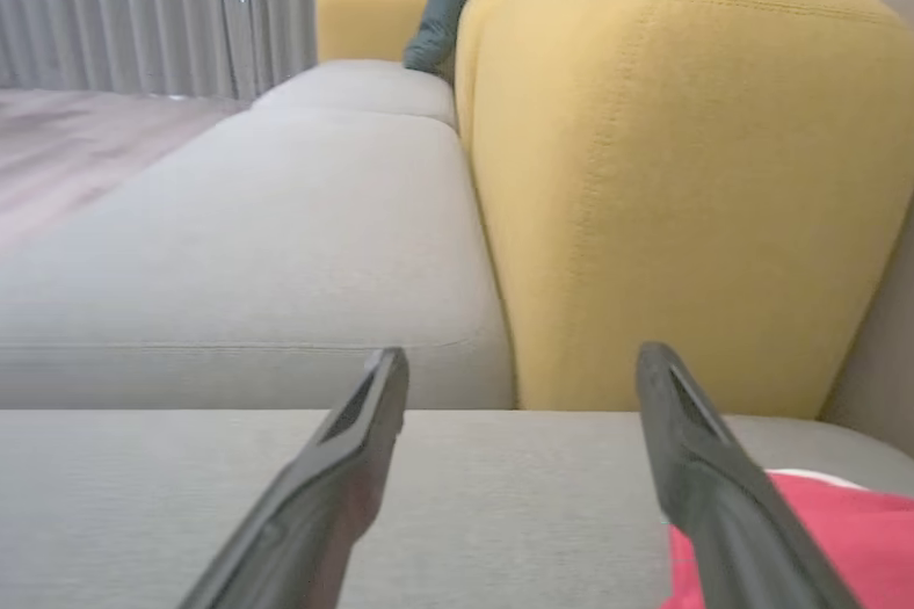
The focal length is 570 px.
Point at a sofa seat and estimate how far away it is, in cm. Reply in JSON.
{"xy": [283, 252], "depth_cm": 63.7}
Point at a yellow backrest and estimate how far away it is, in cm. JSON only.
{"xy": [695, 110], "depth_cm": 41.6}
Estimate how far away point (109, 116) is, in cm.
279.6
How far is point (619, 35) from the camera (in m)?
0.431
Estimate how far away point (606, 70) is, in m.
0.436
